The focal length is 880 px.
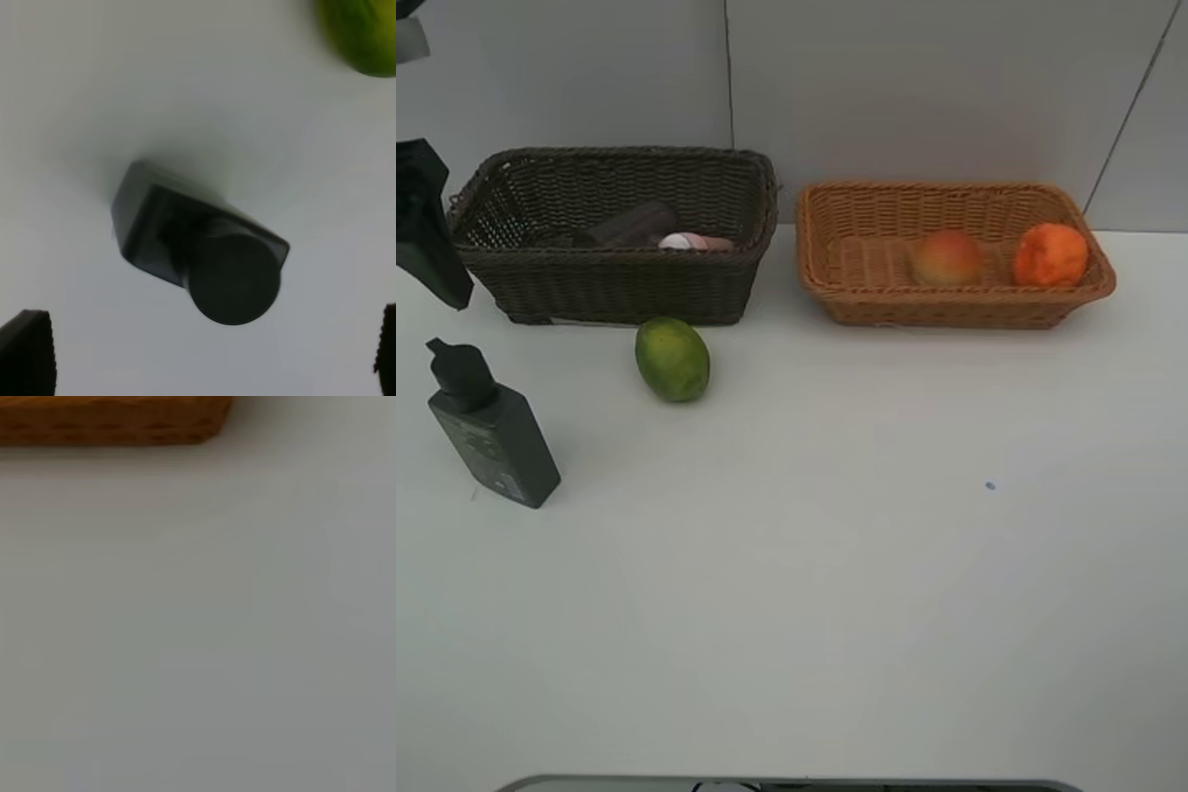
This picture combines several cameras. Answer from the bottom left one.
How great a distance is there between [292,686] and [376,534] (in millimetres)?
101

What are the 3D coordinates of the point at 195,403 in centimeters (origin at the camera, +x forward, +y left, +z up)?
(45.2, 0.1, 9.5)

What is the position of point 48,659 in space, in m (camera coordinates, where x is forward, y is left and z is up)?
(0.430, 0.072, -0.032)

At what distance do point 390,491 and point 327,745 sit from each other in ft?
0.511

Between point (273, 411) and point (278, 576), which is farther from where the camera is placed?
point (273, 411)

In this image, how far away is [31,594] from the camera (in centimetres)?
45.3

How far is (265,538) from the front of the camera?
462mm

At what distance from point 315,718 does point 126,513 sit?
158 millimetres

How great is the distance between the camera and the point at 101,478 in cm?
49.6

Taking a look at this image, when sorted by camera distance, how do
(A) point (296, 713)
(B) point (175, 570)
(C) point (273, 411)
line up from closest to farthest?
(A) point (296, 713) < (B) point (175, 570) < (C) point (273, 411)

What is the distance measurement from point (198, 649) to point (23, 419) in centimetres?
15.4

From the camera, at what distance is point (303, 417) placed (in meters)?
0.511

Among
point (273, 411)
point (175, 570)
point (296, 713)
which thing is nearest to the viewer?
point (296, 713)

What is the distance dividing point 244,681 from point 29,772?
0.106 m

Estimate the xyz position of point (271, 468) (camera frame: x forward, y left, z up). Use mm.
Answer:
(490, -40, 69)

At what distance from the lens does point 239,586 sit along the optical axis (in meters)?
0.446

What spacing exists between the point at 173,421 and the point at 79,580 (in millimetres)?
98

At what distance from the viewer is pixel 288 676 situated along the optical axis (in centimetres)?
41.3

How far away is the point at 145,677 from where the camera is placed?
1.375 ft

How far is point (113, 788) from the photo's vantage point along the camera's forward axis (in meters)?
0.388

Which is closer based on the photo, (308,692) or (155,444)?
(308,692)

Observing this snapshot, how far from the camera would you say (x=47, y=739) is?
1.327 feet

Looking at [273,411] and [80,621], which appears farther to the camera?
[273,411]
